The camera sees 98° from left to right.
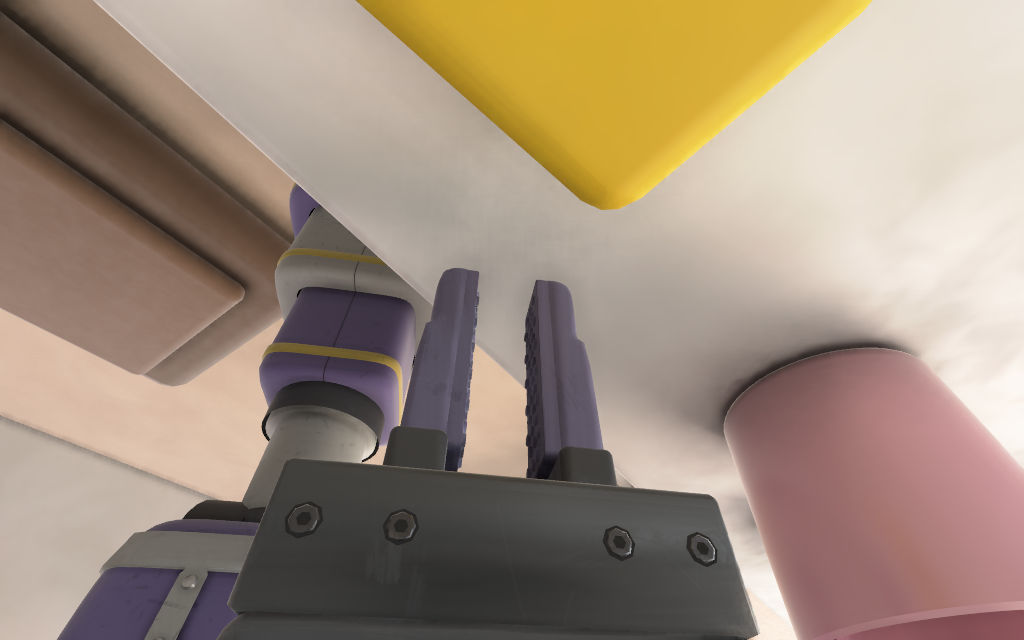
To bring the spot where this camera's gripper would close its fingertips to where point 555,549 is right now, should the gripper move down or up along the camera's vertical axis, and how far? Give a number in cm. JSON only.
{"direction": "down", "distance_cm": 4.0}

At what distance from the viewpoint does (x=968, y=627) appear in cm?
16.7

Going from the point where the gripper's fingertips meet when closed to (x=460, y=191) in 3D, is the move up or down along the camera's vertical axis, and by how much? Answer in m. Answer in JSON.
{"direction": "up", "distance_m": 0.032}

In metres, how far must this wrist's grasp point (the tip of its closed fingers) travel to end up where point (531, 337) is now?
0.020

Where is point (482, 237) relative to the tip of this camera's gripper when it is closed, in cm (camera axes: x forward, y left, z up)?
(1.4, 0.7, 2.0)

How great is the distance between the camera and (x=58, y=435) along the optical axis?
1.995 metres

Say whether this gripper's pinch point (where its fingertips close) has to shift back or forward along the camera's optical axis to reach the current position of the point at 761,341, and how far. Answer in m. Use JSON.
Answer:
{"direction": "forward", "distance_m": 0.047}

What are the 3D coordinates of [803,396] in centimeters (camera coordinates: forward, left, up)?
(17.1, -11.3, -3.0)

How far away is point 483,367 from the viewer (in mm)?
1639

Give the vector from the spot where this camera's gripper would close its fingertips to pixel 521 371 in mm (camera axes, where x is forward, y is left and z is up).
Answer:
(61, -7, -29)

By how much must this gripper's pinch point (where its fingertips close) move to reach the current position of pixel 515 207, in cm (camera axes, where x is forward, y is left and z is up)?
(0.7, -0.4, 2.8)

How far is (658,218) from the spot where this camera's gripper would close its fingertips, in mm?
55

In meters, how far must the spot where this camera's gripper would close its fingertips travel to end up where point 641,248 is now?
0.051

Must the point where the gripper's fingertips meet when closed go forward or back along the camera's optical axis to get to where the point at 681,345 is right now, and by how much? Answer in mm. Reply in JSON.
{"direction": "forward", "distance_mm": 49}

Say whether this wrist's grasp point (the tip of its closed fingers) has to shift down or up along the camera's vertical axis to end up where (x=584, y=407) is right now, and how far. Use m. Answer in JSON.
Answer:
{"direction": "down", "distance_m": 0.026}

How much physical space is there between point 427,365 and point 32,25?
140.2 centimetres

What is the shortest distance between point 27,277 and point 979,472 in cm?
167.6

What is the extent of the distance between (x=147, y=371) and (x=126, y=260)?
0.483 m

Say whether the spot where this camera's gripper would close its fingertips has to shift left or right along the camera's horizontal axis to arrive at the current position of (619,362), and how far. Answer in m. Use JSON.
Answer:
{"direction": "right", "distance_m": 0.048}

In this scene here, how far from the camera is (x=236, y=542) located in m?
0.324
